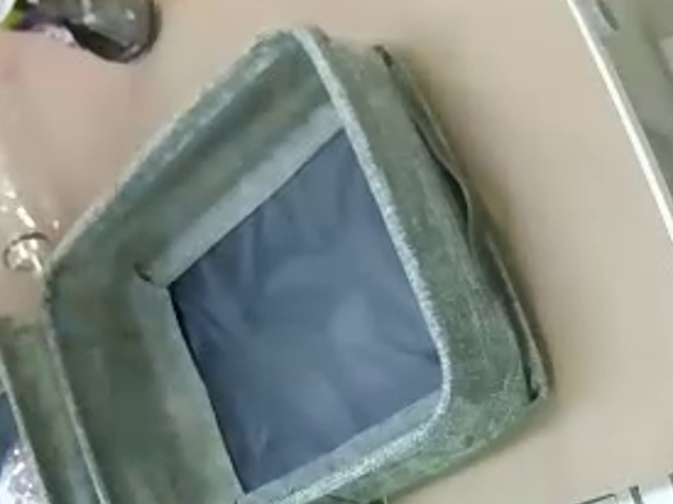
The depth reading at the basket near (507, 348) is 0.441 meters.
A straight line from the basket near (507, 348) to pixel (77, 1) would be 0.385 meters long.
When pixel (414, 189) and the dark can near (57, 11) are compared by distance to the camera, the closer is pixel (414, 189).
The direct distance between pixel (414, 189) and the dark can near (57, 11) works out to 0.307 meters.
